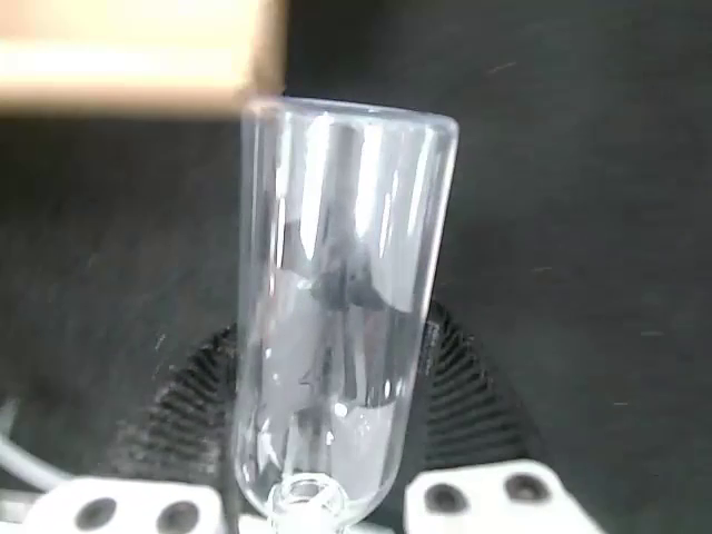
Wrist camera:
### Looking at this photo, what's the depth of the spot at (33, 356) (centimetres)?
16.1

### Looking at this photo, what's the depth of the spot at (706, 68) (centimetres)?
14.5

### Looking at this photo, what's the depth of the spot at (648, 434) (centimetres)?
17.0

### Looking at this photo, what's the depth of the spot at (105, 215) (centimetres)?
15.1

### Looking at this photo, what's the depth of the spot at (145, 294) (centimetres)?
15.7

